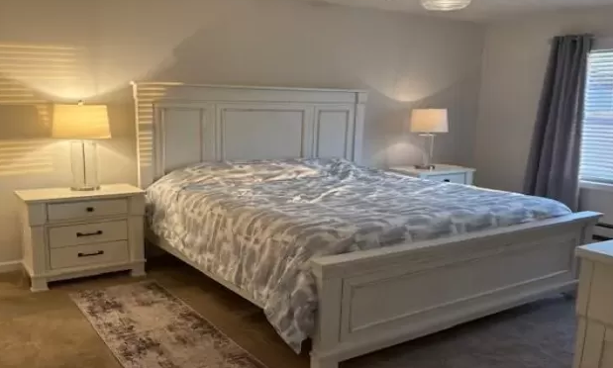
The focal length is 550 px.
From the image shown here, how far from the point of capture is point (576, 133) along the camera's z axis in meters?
4.93

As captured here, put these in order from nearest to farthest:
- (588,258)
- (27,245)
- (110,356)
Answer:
(588,258) → (110,356) → (27,245)

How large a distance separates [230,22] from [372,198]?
1.92m

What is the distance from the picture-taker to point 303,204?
10.6 feet

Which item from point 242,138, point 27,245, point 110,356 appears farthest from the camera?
point 242,138

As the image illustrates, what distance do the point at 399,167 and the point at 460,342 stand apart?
2.73 m

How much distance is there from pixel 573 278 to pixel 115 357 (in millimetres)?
2766

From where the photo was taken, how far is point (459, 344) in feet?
9.48

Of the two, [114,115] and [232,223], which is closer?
[232,223]

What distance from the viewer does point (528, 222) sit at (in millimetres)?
3247

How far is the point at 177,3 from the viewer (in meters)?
4.12

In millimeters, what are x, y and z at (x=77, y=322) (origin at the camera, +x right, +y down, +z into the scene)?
(-1259, 760, 3030)

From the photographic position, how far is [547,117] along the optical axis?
16.8 ft

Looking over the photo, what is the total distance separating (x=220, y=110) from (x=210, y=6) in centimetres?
80

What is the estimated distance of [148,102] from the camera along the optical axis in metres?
4.02

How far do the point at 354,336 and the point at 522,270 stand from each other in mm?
1259

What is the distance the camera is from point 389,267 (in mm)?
2587

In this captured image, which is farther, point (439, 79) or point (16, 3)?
point (439, 79)

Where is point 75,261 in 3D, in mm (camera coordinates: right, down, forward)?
(-1499, 505, 3575)

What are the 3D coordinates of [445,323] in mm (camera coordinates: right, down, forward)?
(714, 722, 2858)

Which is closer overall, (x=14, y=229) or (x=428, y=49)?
(x=14, y=229)

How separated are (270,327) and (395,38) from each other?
3.33m

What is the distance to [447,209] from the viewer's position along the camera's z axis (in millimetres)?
3138
